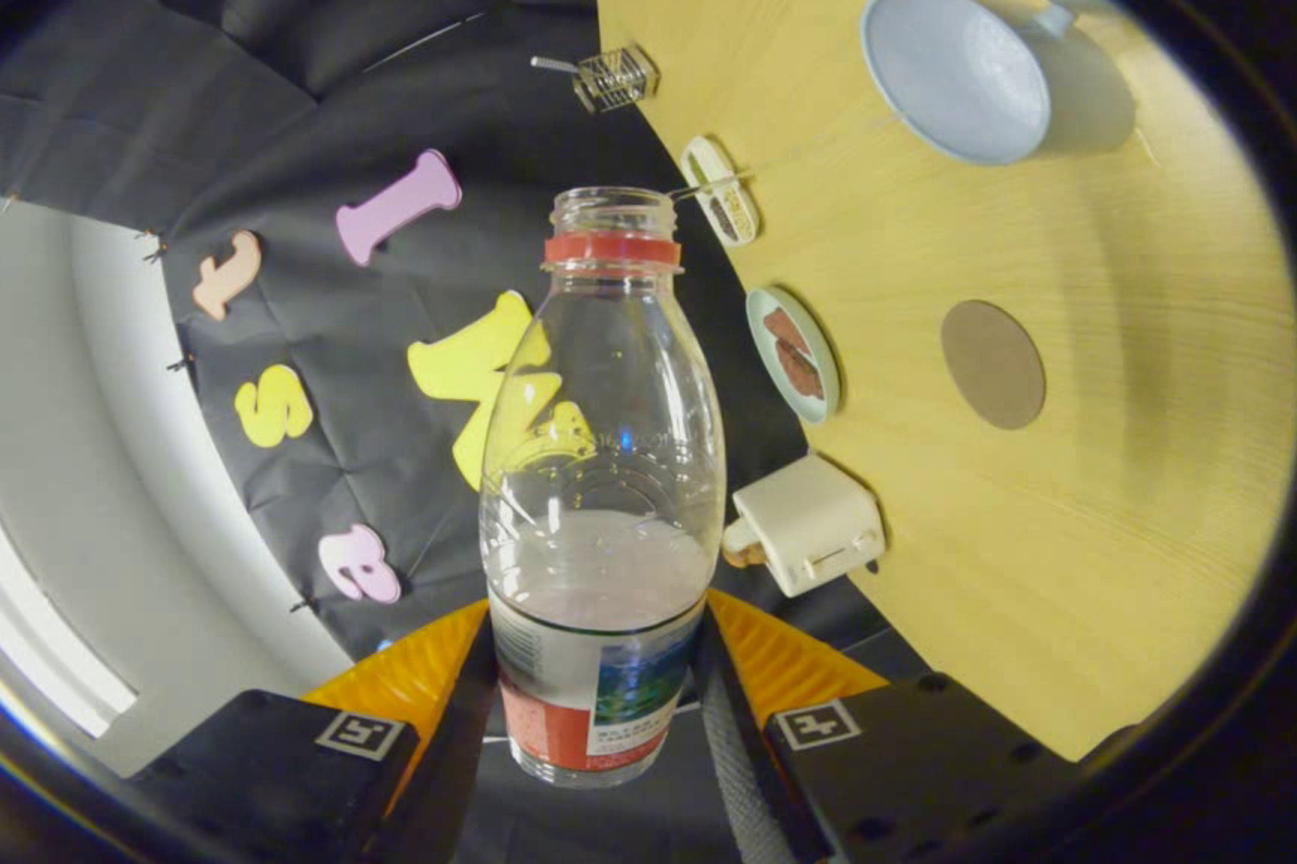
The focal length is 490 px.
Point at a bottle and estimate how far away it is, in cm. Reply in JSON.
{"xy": [604, 462], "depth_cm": 9.3}
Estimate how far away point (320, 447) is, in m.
1.087
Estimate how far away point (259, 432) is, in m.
1.137
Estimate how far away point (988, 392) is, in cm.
25.4
